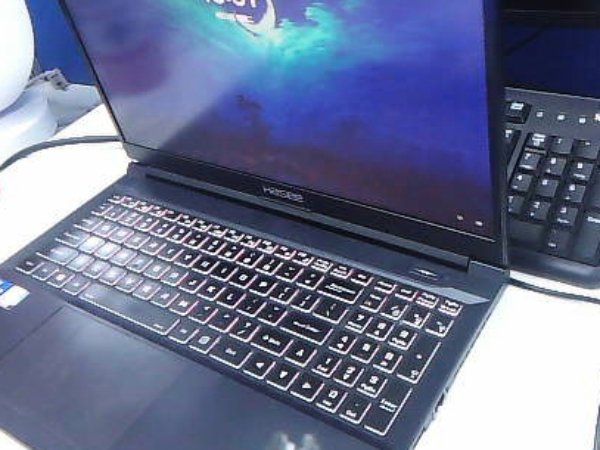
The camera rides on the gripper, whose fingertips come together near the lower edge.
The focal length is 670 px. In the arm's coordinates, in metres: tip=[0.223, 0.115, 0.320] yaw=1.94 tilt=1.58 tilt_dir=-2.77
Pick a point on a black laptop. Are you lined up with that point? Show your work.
Black laptop: pixel (232, 319)
Spot straight below the gripper: below the picture
Gap right in the picture ~ -0.107 m
Gap up in the picture ~ 0.270 m
Picture right, in the arm's axes = (cos(yaw), sin(yaw)) = (cos(1.94), sin(1.94)) = (-0.361, 0.933)
Picture up, in the arm's axes = (-sin(yaw), cos(yaw)) = (-0.933, -0.361)
Move = gap right * picture right + gap up * picture up = -0.107 * (-0.361, 0.933) + 0.270 * (-0.933, -0.361) = (-0.213, -0.197) m
Goal = tip + move = (0.223, 0.115) + (-0.213, -0.197) = (0.010, -0.082) m
Length of the move = sqrt((-0.213)**2 + (-0.197)**2) = 0.290 m
Lined up (within 0.02 m)? 0.290 >= 0.02, so no
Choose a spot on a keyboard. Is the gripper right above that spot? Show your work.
Keyboard: pixel (565, 182)
Spot straight below the gripper: below the picture
Gap right in the picture ~ 0.130 m
Gap up in the picture ~ 0.357 m
Picture right, in the arm's axes = (cos(yaw), sin(yaw)) = (cos(1.94), sin(1.94)) = (-0.361, 0.933)
Picture up, in the arm's axes = (-sin(yaw), cos(yaw)) = (-0.933, -0.361)
Move = gap right * picture right + gap up * picture up = 0.130 * (-0.361, 0.933) + 0.357 * (-0.933, -0.361) = (-0.380, -0.008) m
Goal = tip + move = (0.223, 0.115) + (-0.380, -0.008) = (-0.157, 0.107) m
Length of the move = sqrt((-0.380)**2 + (-0.008)**2) = 0.380 m
Lined up (within 0.02 m)? 0.380 >= 0.02, so no
